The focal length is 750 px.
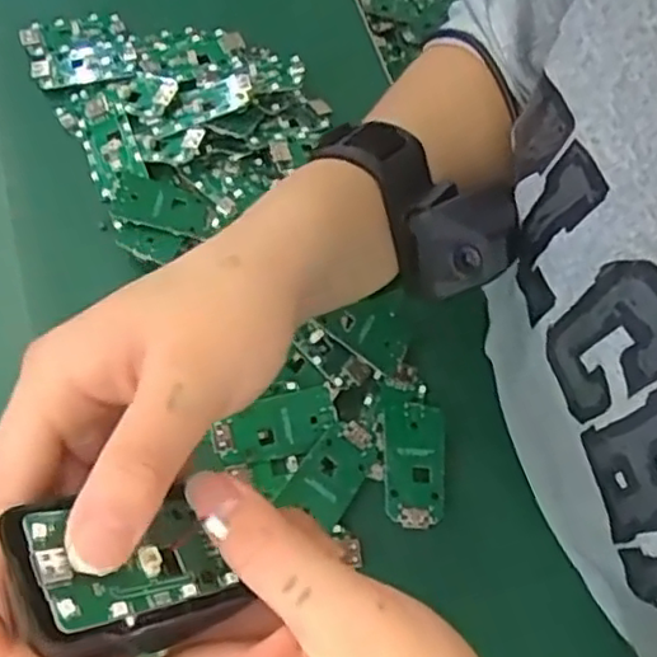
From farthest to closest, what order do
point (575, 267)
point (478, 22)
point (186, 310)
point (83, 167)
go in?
point (83, 167) > point (478, 22) > point (575, 267) > point (186, 310)

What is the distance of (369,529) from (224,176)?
8.44 inches

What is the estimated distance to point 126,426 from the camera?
195 millimetres

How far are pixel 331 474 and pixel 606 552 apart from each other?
0.131 meters

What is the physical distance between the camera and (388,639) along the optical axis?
0.186 metres

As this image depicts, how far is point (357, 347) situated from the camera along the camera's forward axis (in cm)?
40.3

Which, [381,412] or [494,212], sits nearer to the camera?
[494,212]

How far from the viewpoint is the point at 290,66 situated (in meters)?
0.456

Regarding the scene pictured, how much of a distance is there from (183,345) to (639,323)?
0.474 ft

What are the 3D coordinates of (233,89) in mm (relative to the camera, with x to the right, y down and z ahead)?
(-57, -139, 443)

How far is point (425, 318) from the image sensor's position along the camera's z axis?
412 millimetres

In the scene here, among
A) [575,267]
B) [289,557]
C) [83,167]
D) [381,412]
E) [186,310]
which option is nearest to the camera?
[289,557]

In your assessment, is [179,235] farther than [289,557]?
Yes

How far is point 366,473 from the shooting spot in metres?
0.382

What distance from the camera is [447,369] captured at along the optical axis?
410mm

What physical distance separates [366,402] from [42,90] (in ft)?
0.903

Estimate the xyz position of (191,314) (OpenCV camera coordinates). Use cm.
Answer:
(-4.0, -0.4, 21.4)

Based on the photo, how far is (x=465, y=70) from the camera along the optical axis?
34.6 cm

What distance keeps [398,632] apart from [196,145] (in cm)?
31.7

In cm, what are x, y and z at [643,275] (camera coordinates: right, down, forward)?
(9.5, -1.6, 24.0)

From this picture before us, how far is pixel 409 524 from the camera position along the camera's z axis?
0.373 meters

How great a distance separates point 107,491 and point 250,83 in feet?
1.061
